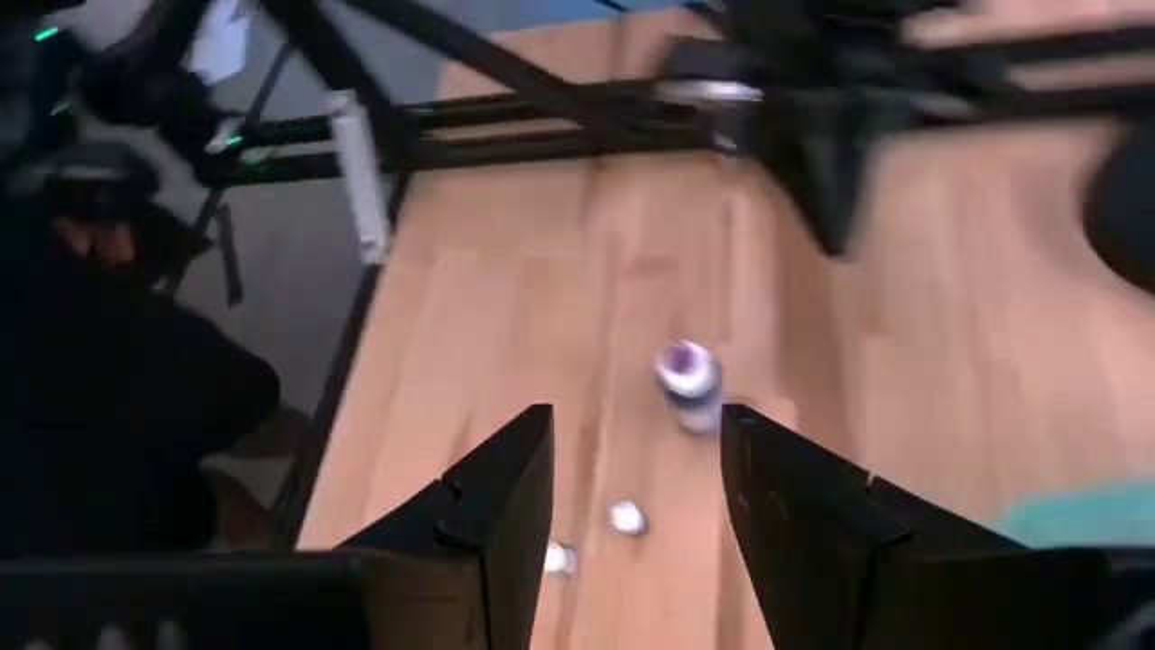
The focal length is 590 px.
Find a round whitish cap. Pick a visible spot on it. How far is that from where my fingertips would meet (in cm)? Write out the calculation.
Where the fingertips would meet: pixel (641, 427), depth ≈ 10.9 cm
Round whitish cap: pixel (683, 363), depth ≈ 31.8 cm
Forward = object depth − fingertip depth = 31.8 − 10.9 = 20.9 cm
Right of the fingertips ≈ 4.3 cm
Down from the fingertips ≈ 0.1 cm
Total distance = √(forward² + right² + down²) = √(20.9² + 4.3² + 0.1²) = 21.3 cm
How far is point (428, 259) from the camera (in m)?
0.529
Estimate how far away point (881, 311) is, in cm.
39.8
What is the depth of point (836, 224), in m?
0.283
